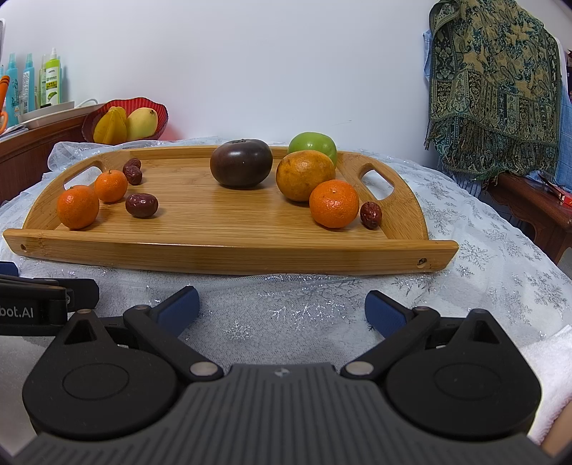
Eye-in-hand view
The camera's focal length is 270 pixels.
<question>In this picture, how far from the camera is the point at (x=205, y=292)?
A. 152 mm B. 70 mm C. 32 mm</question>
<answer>A. 152 mm</answer>
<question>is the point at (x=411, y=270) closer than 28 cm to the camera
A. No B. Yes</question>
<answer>B. Yes</answer>
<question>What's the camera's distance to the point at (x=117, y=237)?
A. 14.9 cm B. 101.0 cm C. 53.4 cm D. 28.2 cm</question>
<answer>A. 14.9 cm</answer>
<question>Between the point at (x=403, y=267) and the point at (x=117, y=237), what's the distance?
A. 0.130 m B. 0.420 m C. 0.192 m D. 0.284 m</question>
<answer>C. 0.192 m</answer>
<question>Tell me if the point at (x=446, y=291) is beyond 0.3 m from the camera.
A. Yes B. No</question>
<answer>B. No</answer>
